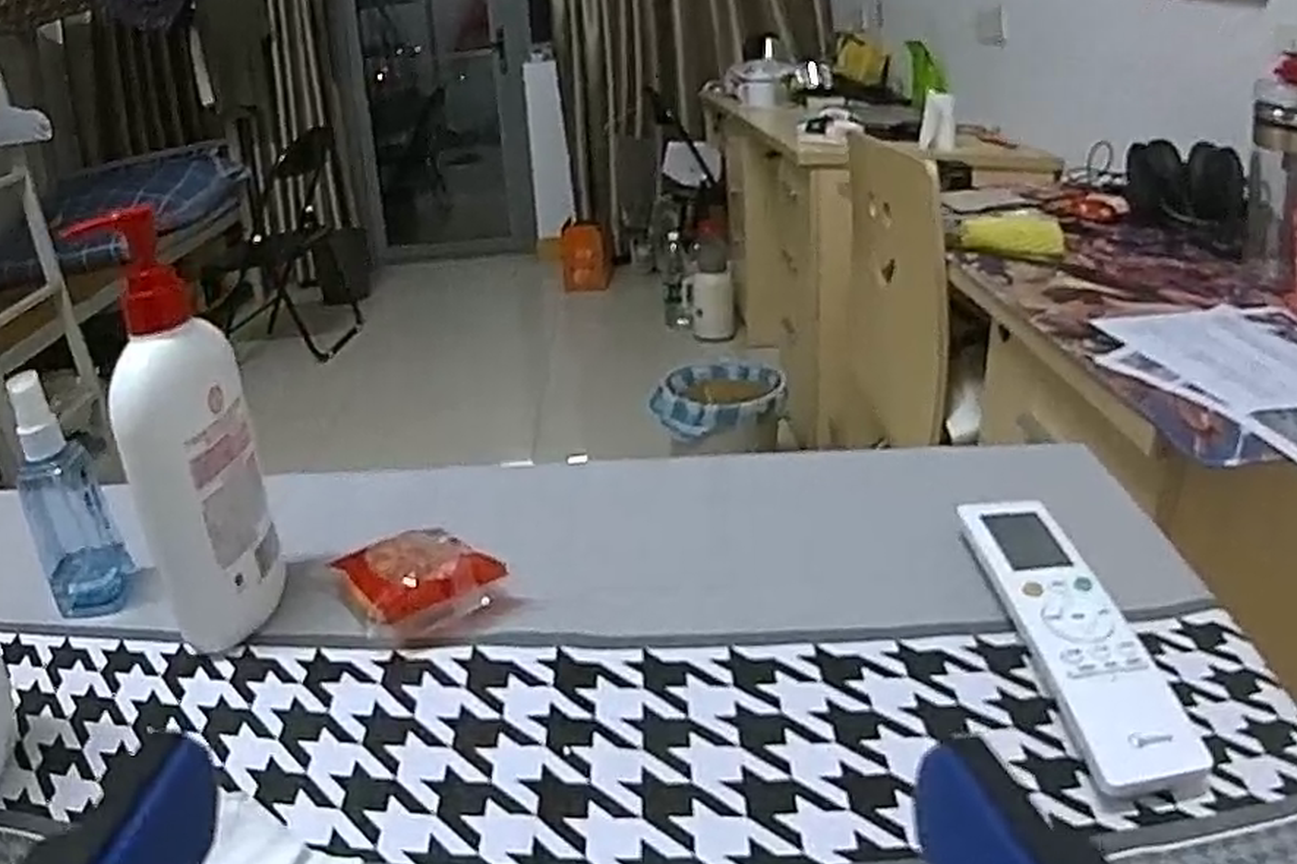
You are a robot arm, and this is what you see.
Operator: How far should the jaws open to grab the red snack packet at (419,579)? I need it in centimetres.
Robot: 6.3 centimetres or so.
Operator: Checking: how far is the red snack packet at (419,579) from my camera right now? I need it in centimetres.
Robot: That's 38.6 centimetres.
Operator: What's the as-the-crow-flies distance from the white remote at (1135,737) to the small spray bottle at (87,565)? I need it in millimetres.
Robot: roughly 477 millimetres
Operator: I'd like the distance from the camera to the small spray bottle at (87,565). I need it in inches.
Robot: 16.4 inches or so.
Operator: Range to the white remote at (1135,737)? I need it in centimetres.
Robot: The depth is 26.6 centimetres.
